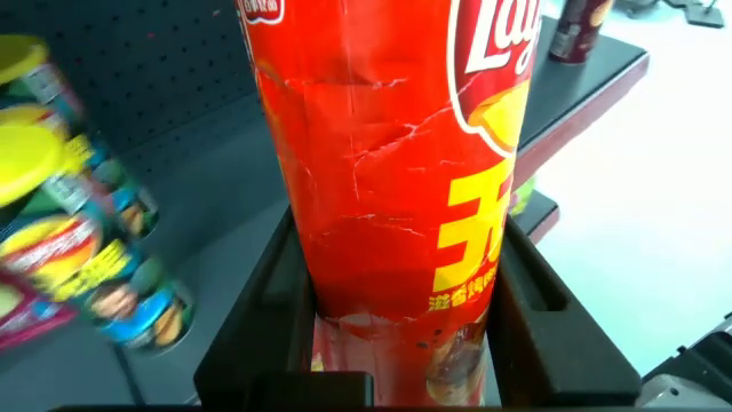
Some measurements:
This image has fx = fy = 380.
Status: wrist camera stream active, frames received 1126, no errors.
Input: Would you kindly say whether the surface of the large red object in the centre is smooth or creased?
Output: Creased
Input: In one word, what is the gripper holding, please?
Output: Can
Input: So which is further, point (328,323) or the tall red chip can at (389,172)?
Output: point (328,323)
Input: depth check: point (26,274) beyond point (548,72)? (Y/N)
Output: N
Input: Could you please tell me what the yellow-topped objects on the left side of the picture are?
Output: Colourful cans with yellow lids
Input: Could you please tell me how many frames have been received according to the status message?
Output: 1126 frames
